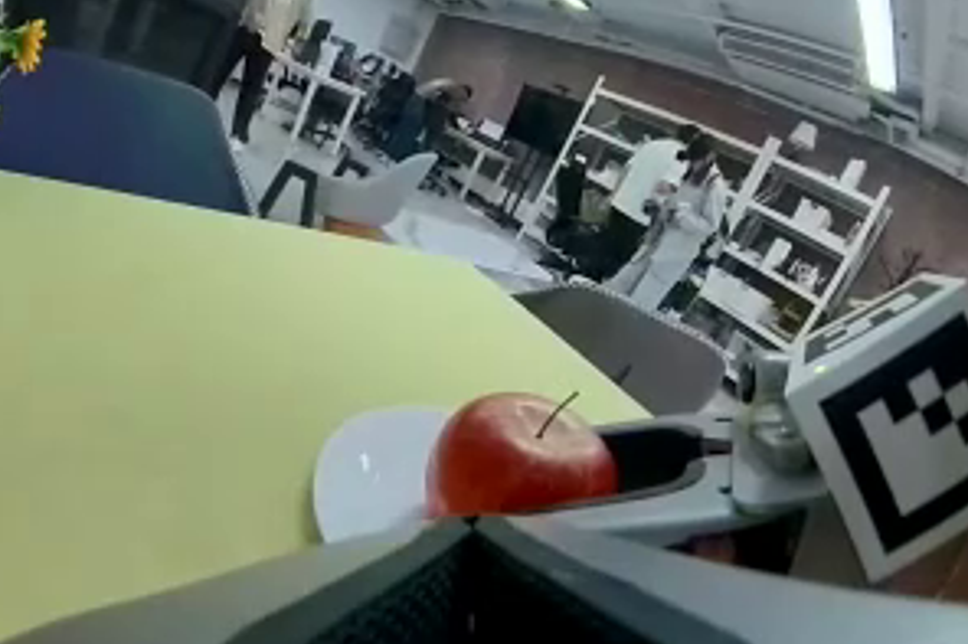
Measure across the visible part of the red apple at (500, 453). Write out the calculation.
Actual size ≈ 7.0 cm
Edge pixels: (433, 457), (606, 448)
Apparent size = √((606 − 433)² + (457 − 448)²) = 173 px
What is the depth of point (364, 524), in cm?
19.1
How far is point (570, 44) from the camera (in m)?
4.956
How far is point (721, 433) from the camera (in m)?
0.197
